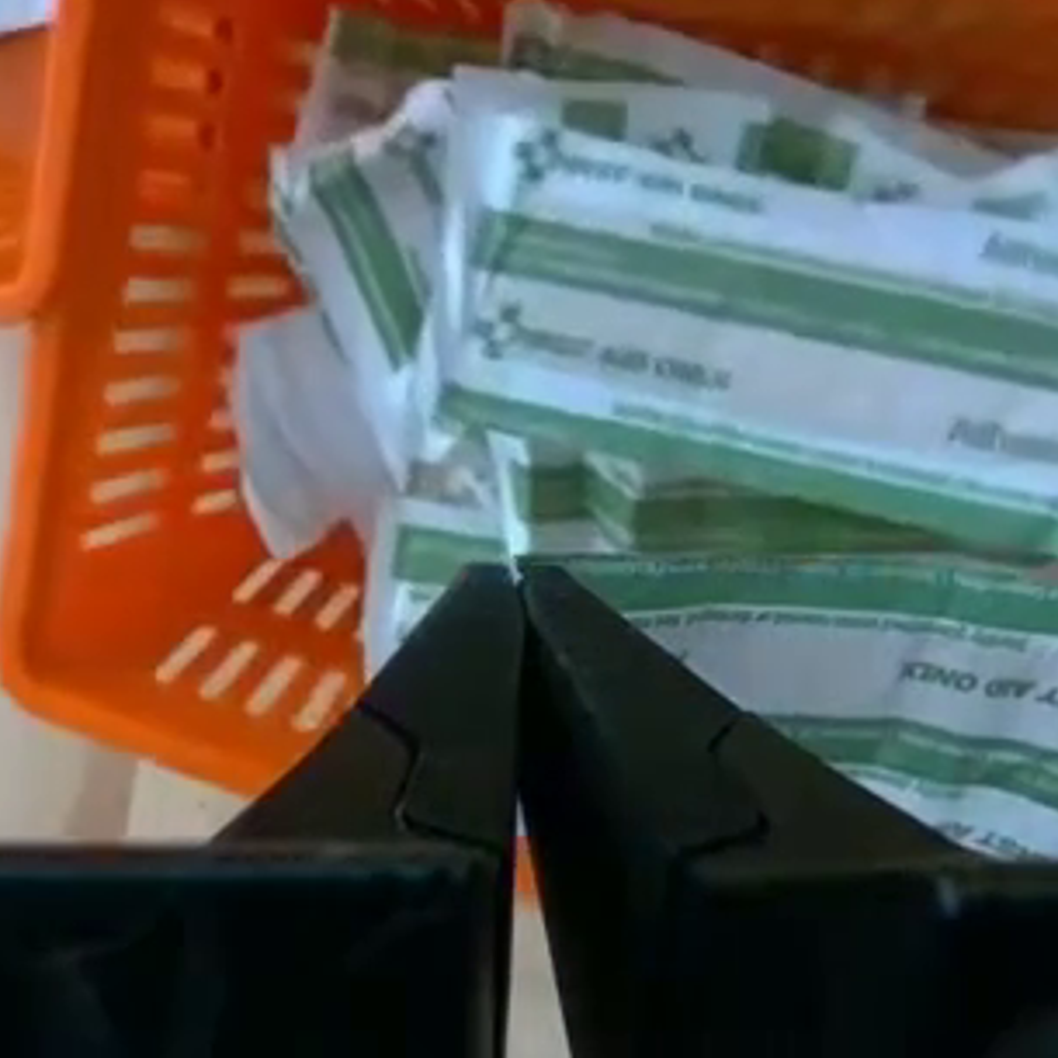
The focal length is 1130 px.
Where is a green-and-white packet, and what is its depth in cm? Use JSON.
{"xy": [966, 376], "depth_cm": 11.8}
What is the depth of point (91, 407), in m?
0.148
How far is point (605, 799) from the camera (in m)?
0.072
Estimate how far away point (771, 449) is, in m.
0.123
